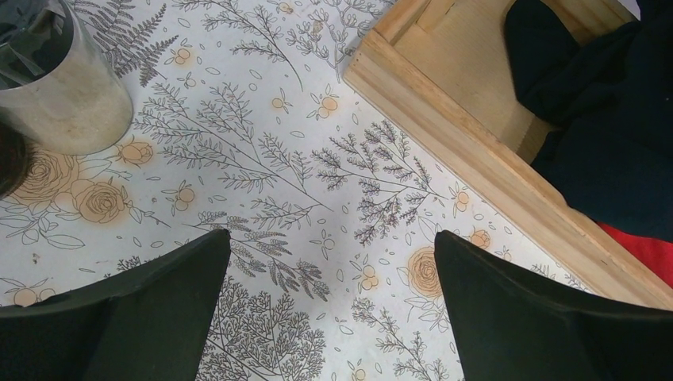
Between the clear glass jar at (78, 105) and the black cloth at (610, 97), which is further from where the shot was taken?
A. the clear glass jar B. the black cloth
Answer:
B.
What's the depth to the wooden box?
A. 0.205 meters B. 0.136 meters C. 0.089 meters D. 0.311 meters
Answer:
D.
